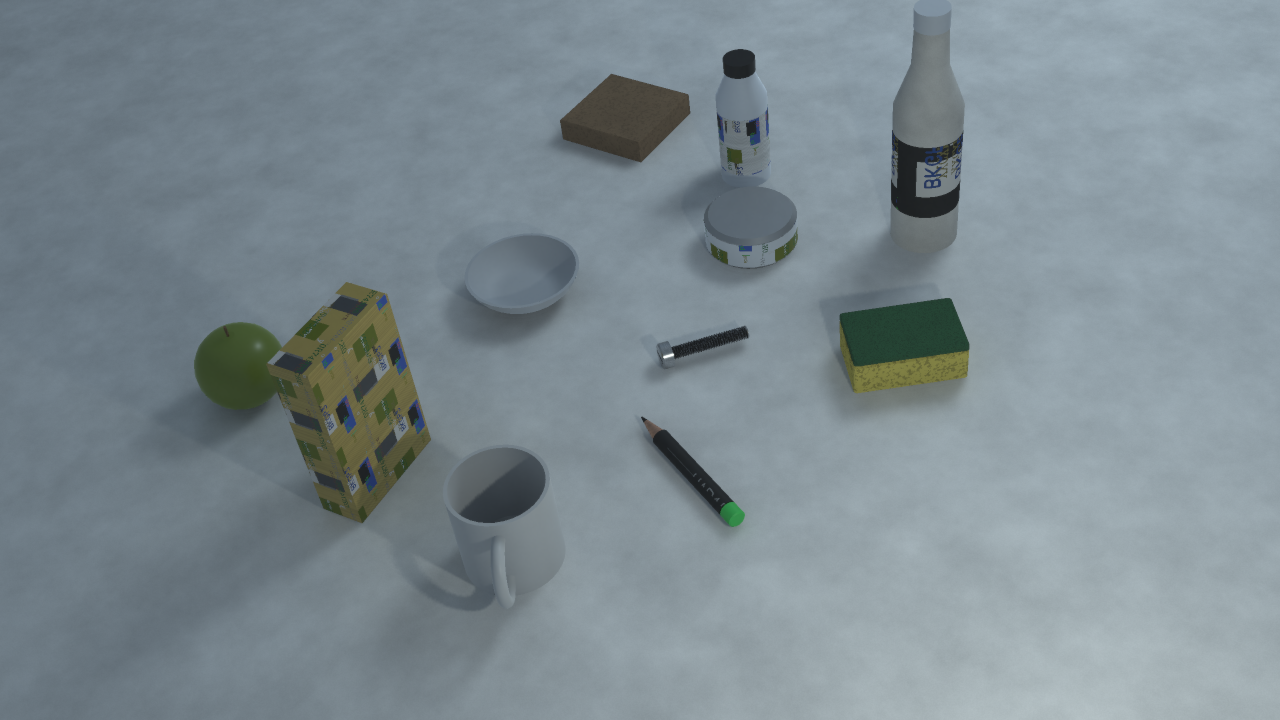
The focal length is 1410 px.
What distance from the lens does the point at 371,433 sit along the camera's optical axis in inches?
42.73

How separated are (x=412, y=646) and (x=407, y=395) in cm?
20.5

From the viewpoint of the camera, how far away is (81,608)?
1075 millimetres

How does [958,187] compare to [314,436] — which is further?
[958,187]

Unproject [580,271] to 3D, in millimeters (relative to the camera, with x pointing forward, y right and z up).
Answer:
(1304, -55, 82)

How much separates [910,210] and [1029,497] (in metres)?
0.30

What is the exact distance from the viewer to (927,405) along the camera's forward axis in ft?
3.72

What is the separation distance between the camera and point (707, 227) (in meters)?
1.28

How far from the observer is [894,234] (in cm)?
128.0

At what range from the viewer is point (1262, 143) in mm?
1334

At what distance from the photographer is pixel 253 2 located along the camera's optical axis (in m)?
1.75

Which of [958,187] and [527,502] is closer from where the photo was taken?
[527,502]

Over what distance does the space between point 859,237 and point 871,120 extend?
18.8 centimetres

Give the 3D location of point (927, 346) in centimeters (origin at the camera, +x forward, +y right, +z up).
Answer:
(113.1, 23.0, 1.1)

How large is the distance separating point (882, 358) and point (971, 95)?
439 millimetres

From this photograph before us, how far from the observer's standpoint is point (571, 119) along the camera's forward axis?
144.2 centimetres
